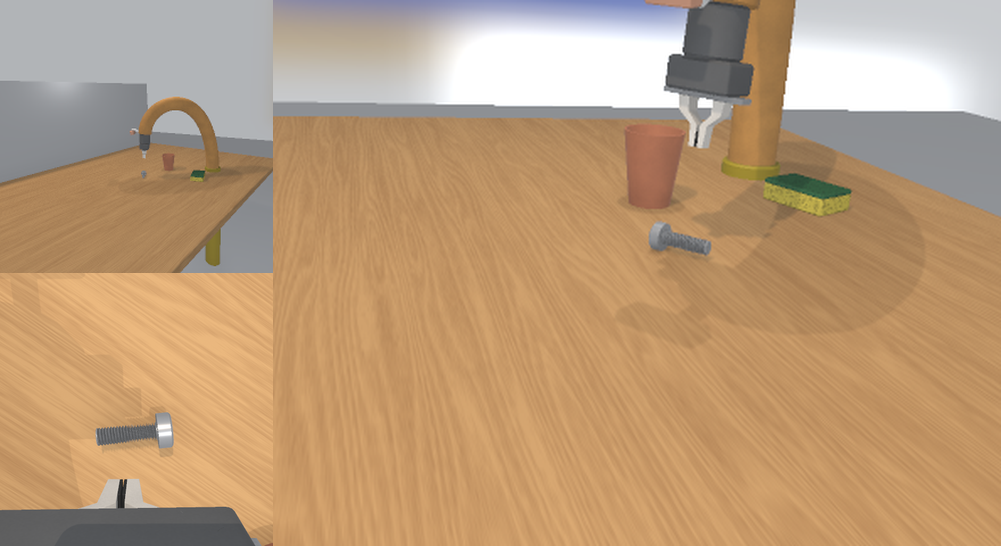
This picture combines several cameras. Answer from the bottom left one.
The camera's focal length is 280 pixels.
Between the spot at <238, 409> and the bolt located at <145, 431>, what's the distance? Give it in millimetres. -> About 89 millimetres.
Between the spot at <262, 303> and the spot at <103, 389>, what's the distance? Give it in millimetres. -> About 159 millimetres.
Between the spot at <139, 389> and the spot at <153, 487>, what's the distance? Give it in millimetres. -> About 93 millimetres.
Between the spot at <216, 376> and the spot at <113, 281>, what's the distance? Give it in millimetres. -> About 123 millimetres.
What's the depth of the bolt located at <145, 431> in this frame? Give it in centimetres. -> Maybe 23.2 centimetres.
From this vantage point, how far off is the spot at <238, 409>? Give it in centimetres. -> The camera is 25.0 centimetres from the spot at <238, 409>.
